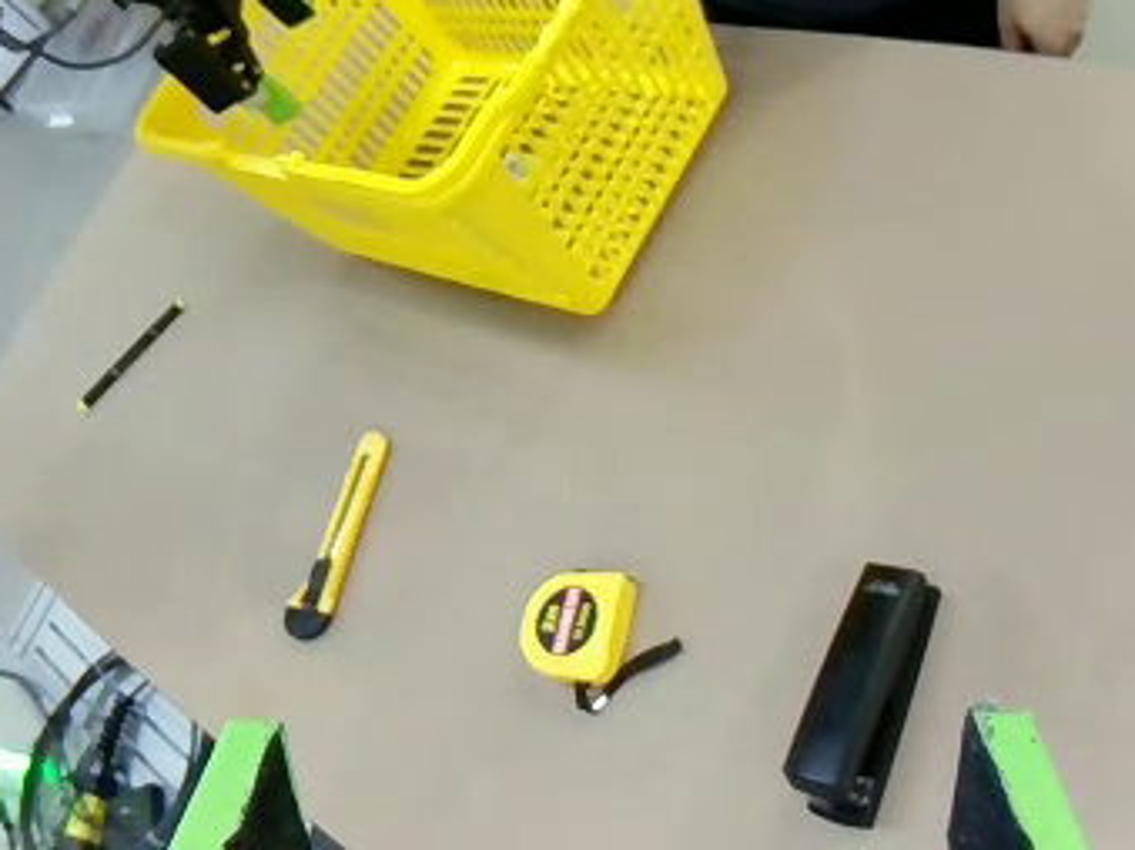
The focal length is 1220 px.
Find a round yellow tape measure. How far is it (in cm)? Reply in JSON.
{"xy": [580, 617], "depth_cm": 63.8}
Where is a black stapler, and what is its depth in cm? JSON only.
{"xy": [848, 734], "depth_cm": 50.6}
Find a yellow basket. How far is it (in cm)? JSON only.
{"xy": [534, 172], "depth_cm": 65.3}
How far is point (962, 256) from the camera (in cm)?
65.3
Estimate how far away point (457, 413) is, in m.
0.78
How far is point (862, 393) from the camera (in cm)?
64.4
